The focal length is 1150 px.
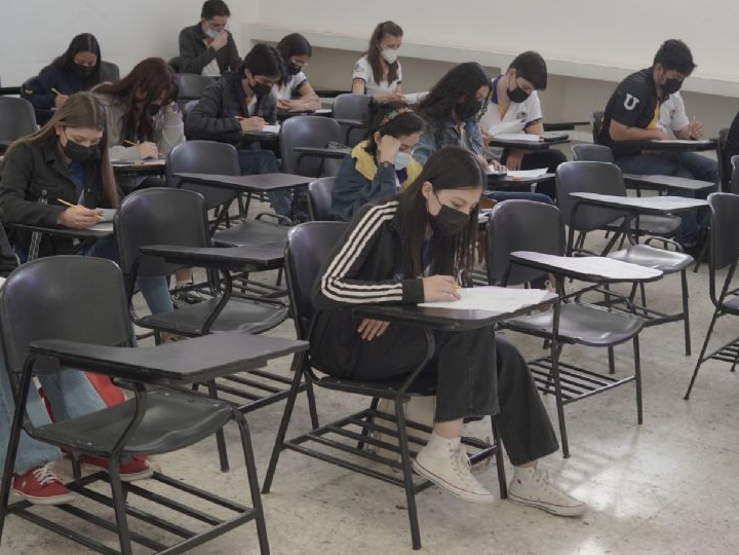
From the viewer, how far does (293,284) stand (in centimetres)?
323

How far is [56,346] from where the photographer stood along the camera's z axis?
245 centimetres

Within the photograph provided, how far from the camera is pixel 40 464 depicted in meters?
2.93

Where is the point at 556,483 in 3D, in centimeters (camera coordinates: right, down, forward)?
(57, 63, 351)

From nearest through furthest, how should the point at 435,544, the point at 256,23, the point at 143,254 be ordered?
the point at 435,544
the point at 143,254
the point at 256,23

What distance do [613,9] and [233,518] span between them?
7.10m

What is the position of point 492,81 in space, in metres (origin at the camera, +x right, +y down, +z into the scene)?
(0.65, -1.04, 6.09)

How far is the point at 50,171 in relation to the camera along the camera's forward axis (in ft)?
13.1

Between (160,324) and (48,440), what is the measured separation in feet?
3.44

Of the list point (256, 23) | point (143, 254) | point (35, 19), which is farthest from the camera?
point (256, 23)

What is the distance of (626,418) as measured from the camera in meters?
4.14

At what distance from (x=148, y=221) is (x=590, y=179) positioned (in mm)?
2403

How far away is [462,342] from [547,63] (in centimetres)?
660

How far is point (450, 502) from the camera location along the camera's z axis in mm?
3314

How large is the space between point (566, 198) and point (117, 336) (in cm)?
286

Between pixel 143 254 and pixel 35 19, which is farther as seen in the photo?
pixel 35 19

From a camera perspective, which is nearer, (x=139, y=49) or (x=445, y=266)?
(x=445, y=266)

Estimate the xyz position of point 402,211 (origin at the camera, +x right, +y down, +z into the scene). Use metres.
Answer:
(0.09, -0.18, 3.16)

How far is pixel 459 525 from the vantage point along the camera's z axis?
124 inches

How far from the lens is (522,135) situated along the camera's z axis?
6244 mm

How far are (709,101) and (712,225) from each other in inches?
190

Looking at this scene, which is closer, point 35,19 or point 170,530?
point 170,530

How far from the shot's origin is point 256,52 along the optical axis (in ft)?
19.5
